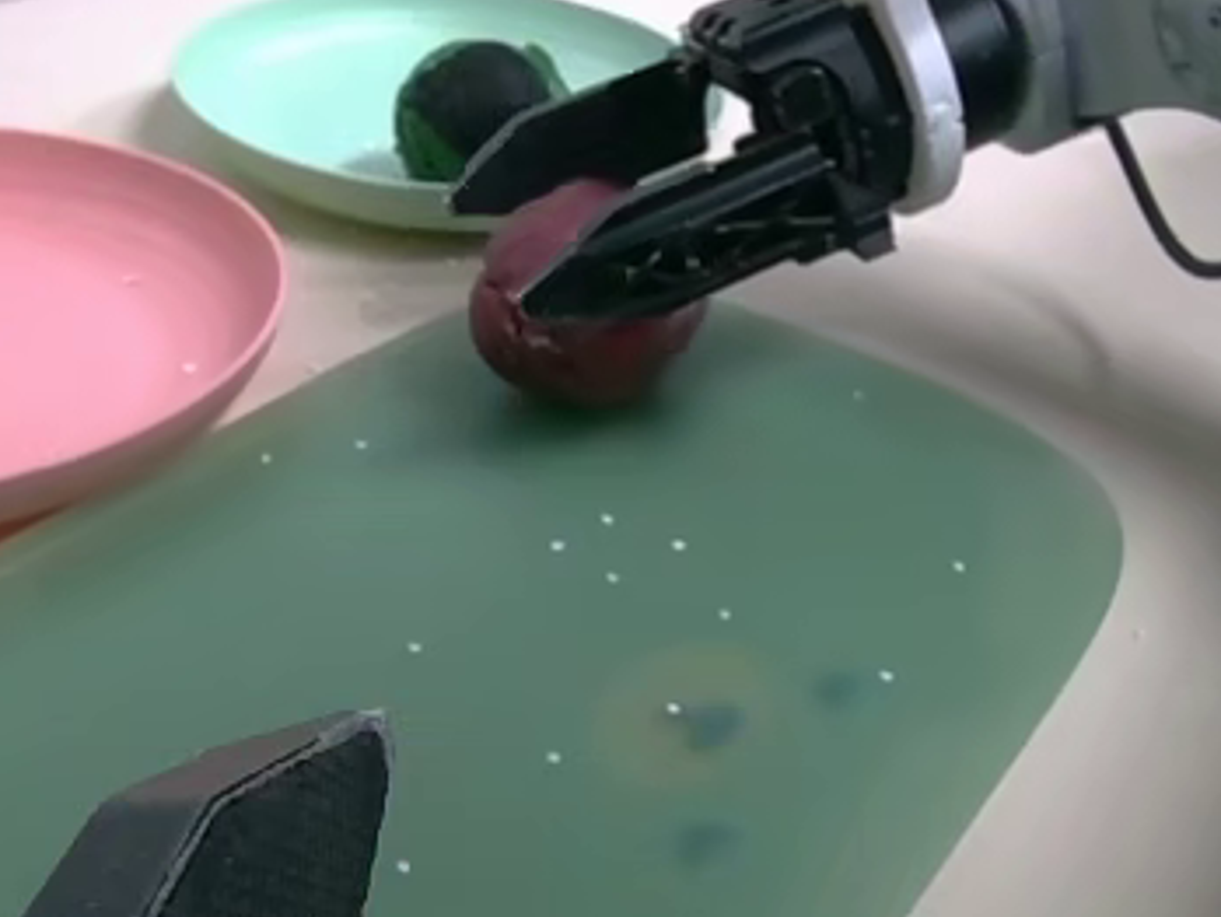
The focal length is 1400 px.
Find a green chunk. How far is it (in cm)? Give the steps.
Pixel: (460, 106)
Edge pixels: (399, 151), (532, 44)
Apparent size = √((532 − 399)² + (151 − 44)²) = 171 px
Real size ≈ 5.2 cm
Depth = focal length × real size ÷ apparent size = 1400 × 5.2 ÷ 171 = 42.6 cm
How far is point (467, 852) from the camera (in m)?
0.25
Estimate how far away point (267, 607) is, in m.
0.29
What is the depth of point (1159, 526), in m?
0.36
